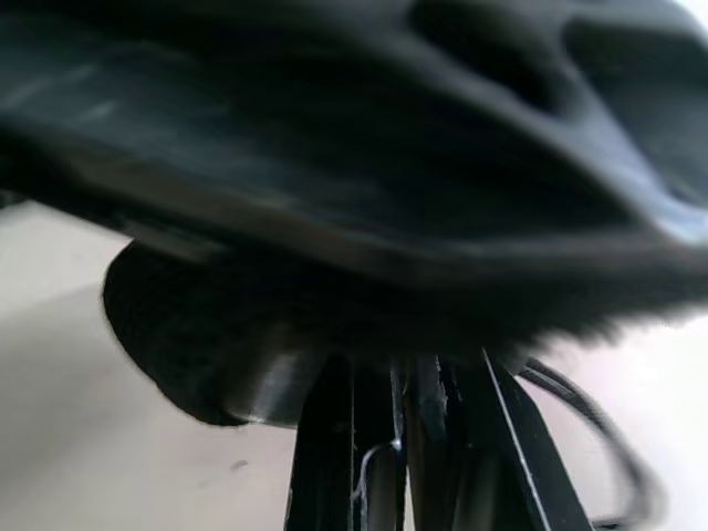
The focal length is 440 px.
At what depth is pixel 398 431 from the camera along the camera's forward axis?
0.207ft

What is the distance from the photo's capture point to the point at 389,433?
0.06 m

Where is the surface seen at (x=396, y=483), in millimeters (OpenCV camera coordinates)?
(7, 30, 60)

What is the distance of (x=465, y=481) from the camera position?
0.06 m

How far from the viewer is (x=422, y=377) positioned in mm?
70

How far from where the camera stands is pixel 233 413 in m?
0.09

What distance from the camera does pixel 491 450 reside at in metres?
0.06

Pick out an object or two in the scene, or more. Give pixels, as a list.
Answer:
- metal cup (261, 383)

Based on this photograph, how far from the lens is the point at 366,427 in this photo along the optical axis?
2.41 inches

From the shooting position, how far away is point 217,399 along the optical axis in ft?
0.28
